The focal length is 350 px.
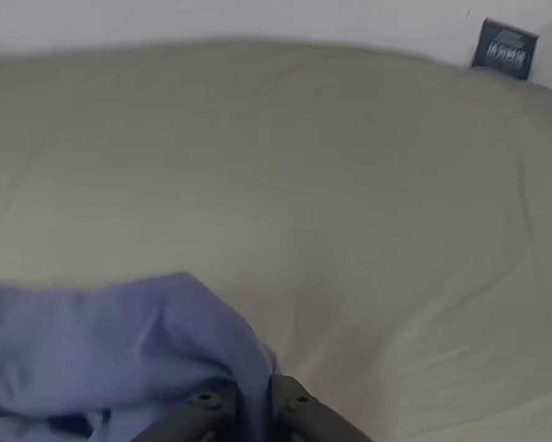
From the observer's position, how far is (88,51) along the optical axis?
696 mm

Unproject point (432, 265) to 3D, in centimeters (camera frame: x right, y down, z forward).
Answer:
(15.2, 4.2, 31.9)

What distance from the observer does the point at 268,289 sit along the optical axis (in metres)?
0.296

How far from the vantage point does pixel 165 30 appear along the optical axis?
0.792 meters

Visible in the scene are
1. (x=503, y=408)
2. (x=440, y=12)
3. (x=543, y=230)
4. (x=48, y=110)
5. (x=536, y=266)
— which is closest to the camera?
(x=503, y=408)

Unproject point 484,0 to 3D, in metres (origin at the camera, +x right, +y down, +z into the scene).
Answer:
(0.518, -0.540, 0.659)

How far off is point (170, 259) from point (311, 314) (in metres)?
0.135

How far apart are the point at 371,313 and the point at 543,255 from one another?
0.234m

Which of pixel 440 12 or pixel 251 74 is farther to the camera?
pixel 440 12

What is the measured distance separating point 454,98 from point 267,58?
14.04 inches

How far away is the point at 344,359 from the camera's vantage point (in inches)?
10.16

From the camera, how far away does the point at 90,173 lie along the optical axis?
15.04 inches

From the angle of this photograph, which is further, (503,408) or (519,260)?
(519,260)

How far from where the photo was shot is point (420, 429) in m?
0.221

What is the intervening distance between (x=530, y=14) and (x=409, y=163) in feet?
2.318

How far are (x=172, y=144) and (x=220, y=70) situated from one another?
23.5 cm

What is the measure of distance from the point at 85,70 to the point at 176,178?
42.6 centimetres

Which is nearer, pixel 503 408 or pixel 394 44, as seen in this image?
pixel 503 408

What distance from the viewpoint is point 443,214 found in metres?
0.365

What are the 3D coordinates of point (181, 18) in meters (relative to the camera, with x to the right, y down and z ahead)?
(-0.232, -0.508, 0.770)

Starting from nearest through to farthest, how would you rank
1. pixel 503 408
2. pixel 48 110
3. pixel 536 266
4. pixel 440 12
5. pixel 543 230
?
pixel 503 408 → pixel 536 266 → pixel 543 230 → pixel 48 110 → pixel 440 12

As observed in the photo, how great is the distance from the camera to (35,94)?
0.532 metres

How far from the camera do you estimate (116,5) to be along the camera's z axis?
0.741 m
